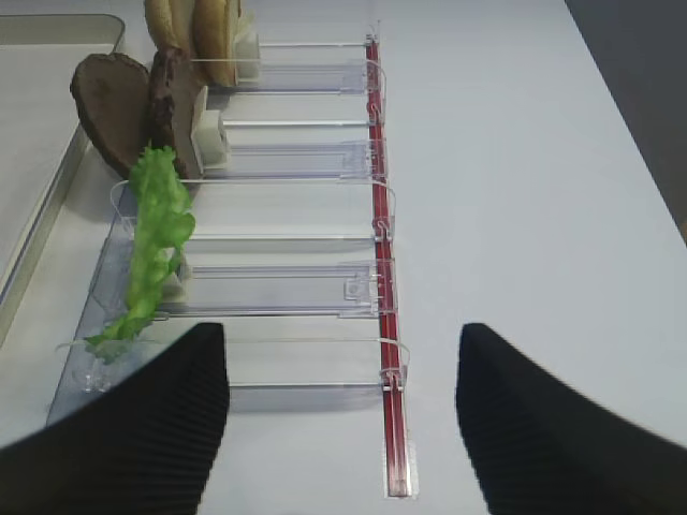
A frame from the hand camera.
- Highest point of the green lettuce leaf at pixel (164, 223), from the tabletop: 102 mm
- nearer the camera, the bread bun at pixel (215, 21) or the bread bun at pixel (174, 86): the bread bun at pixel (174, 86)
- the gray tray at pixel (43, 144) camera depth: 411 mm
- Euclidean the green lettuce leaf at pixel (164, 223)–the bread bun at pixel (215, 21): 206 mm
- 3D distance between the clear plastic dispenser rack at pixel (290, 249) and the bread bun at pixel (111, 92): 153 mm
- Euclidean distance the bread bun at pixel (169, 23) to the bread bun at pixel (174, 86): 84 mm
